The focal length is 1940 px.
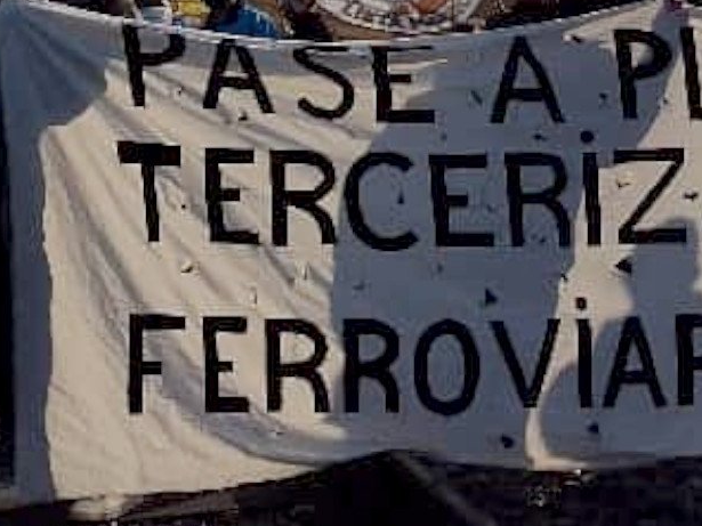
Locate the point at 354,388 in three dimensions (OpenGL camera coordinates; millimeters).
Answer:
(12, -336, -5277)

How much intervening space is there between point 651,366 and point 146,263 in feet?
4.55

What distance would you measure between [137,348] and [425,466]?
1.33 meters

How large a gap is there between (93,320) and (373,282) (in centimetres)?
74

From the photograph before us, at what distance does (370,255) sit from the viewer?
5322 mm

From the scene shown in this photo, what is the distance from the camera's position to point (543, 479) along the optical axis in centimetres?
638

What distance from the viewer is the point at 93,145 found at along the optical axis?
528cm

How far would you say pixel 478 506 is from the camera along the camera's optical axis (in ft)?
19.9

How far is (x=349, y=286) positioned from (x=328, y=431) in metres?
0.39

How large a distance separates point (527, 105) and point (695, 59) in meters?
0.50

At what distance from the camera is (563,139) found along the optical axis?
5.38 metres

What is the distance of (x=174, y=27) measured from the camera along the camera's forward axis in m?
5.36

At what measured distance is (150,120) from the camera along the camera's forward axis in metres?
5.30

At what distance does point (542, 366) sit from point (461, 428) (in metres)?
0.28

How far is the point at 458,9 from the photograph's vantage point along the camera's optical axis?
12334mm

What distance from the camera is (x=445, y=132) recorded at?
5.38m

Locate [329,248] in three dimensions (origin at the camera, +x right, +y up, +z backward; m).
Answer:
(-0.06, 0.04, -5.32)

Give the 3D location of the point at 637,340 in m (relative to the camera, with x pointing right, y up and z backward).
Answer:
(0.78, -0.21, -5.30)
